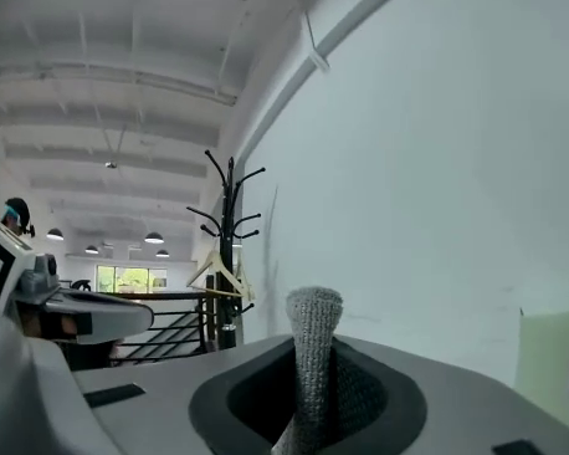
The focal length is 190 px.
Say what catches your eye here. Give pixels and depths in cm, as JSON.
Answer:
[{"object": "cloth", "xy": [309, 409], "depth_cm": 6.9}]

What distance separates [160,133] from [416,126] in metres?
3.78

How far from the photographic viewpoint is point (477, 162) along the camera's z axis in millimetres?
236

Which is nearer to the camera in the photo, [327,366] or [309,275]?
[327,366]

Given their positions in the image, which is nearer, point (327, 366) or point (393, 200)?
point (327, 366)

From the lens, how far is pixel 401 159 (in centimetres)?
38.5

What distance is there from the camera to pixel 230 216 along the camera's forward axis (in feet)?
2.72

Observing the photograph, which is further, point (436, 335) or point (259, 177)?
point (259, 177)

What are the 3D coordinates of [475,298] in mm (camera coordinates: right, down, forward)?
(327, 119, 212)

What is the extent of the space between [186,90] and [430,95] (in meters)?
2.82

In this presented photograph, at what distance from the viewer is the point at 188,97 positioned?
2479 mm

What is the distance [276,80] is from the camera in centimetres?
120.6

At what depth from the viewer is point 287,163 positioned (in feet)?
2.94

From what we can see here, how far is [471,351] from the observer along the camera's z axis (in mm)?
191

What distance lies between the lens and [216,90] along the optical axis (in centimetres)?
220.8

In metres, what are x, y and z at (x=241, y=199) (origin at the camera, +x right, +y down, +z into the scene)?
(-0.348, -0.227, 1.531)

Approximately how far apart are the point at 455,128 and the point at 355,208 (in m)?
0.31

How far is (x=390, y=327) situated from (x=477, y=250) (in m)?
0.25
